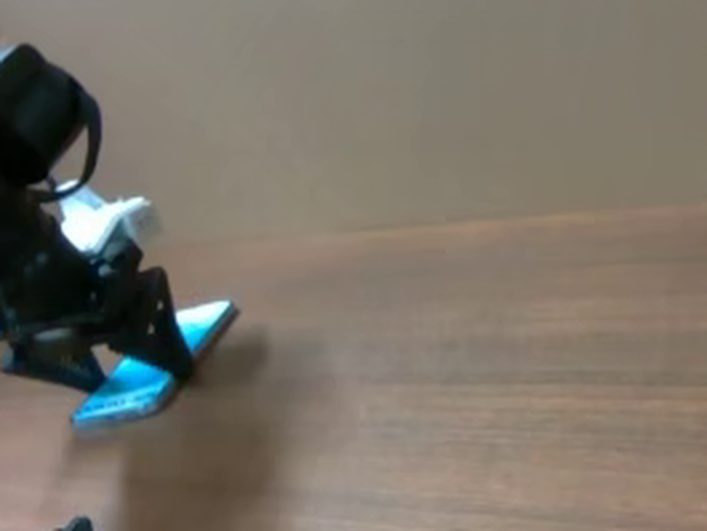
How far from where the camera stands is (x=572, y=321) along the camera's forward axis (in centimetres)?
51.8

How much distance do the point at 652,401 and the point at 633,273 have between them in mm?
144

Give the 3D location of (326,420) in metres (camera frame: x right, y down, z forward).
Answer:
(-0.014, 0.091, 0.520)

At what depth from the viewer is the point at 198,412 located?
1.923 ft

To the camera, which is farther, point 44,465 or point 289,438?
point 44,465

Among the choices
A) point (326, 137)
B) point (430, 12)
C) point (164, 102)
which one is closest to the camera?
point (430, 12)

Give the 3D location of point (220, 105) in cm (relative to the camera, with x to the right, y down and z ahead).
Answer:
(-11.5, -14.4, 81.2)

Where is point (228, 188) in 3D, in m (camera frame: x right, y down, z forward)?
(-0.114, -0.074, 0.858)

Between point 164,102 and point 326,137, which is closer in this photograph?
point 326,137

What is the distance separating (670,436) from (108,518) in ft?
1.017

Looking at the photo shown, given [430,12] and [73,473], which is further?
[430,12]

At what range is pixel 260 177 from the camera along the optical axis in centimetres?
82.9

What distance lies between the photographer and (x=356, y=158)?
2.488 feet

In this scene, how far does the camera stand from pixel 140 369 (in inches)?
25.58

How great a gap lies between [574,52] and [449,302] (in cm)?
20.2

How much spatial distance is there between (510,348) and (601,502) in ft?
0.517

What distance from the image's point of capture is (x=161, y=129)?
34.06 inches

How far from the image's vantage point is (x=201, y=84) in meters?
0.811

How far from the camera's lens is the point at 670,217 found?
59.6cm

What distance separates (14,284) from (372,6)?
1.060 feet

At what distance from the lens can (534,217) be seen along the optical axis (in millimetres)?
682

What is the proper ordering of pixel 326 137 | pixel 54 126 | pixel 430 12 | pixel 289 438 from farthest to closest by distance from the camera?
pixel 326 137 → pixel 430 12 → pixel 54 126 → pixel 289 438

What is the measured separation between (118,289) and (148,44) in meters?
0.333
